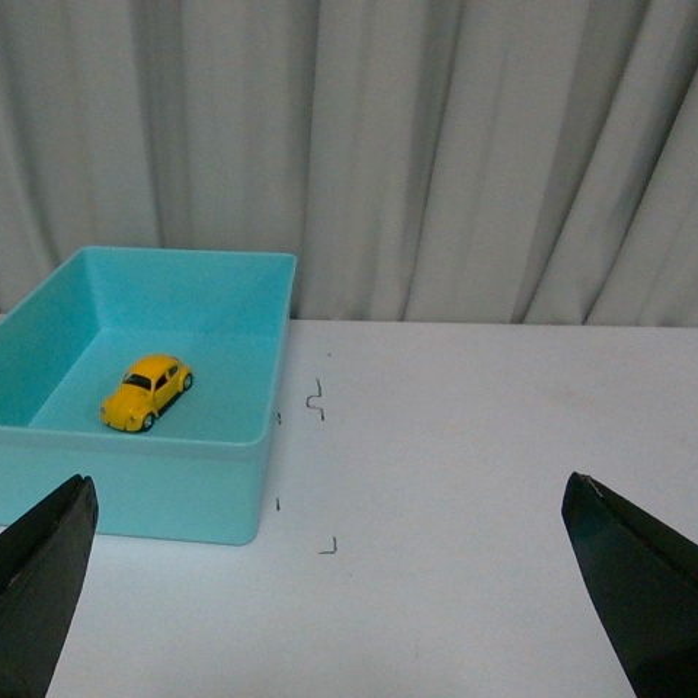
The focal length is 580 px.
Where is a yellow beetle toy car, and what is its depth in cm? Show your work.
Pixel: (157, 378)
Edge pixels: (111, 425), (177, 360)
Apparent size = sqrt((177 - 111)^2 + (425 - 360)^2) = 93 px
True size: about 8.2 cm
Distance = focal length * true size / apparent size = 580 * 8.2 / 93 = 51.1 cm
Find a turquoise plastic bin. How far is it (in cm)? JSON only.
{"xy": [76, 327], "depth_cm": 59.7}
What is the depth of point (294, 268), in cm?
57.8
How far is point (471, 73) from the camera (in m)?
0.517
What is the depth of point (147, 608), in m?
0.367
